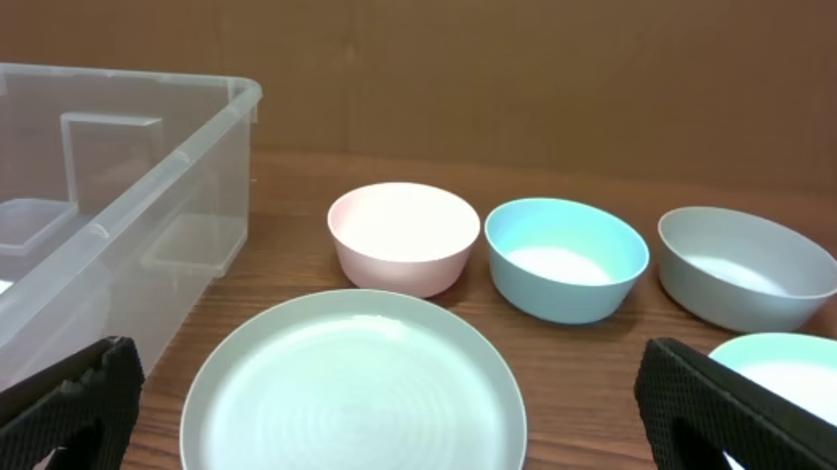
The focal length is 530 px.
Straight-line range from the fingertips to the plate at (356,380): 25 cm.
For the fingers to line up with the bowl at (567,251), the hand should shift 16 cm right.
The image puts the bowl at (567,251) at a depth of 45 cm.
